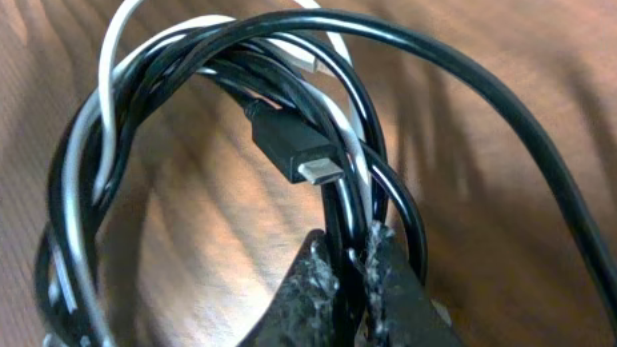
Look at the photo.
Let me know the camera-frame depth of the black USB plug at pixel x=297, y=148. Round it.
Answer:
Around 0.09 m.
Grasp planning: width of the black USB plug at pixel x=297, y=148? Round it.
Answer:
About 0.01 m.
